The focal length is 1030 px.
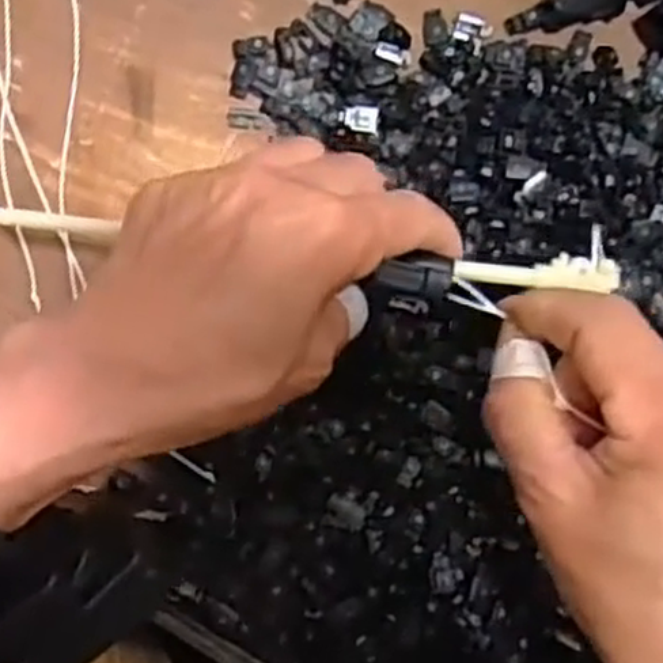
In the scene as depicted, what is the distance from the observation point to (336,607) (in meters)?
0.387

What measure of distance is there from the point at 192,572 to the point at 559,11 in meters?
0.264

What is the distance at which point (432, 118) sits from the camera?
0.408 m

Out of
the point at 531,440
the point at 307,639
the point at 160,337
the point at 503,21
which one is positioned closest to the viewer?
the point at 160,337

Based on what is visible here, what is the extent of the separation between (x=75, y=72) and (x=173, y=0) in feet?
0.163

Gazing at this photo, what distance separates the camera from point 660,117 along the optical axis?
418 mm

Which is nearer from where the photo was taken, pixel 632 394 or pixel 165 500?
pixel 632 394

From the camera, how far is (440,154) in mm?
403

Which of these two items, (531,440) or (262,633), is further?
(262,633)

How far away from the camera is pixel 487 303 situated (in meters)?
0.322

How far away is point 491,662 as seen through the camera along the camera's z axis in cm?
39.1

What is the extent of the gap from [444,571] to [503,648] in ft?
0.119

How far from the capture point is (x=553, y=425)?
29.0 cm

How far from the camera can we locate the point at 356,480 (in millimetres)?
394

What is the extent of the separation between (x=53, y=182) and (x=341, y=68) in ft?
0.407

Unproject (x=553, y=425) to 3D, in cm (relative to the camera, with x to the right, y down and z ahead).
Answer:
(6.2, 2.6, 29.0)

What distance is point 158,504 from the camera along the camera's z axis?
39.0 centimetres

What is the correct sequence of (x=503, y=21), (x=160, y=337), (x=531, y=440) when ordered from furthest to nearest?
(x=503, y=21) → (x=531, y=440) → (x=160, y=337)

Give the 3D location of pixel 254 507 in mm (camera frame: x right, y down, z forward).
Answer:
(-29, 66, 388)

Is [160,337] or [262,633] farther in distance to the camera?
[262,633]

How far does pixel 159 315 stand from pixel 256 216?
4.1 centimetres

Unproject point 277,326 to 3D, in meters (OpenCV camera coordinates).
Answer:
(-0.015, -0.001, 0.276)

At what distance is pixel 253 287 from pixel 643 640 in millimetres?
137
